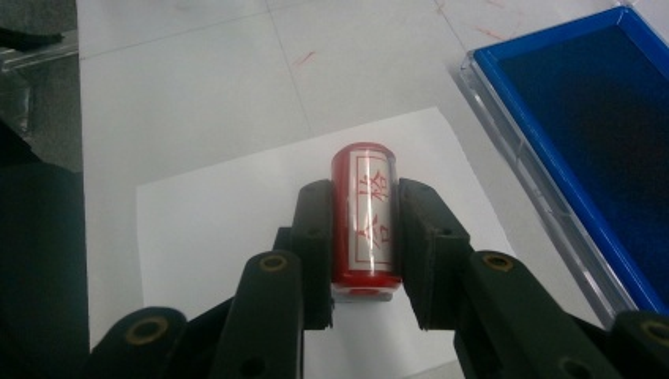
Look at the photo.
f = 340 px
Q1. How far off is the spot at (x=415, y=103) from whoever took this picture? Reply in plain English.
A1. Close to 16.8 cm.

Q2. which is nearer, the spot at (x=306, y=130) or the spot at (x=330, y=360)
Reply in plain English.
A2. The spot at (x=330, y=360) is the nearer one.

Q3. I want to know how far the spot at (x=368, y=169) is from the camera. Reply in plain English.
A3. Depth: 9.6 cm.

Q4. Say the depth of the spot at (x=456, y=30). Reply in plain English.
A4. About 18.5 cm from the camera.

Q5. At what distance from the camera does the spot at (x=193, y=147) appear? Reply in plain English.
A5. About 16.1 cm from the camera.

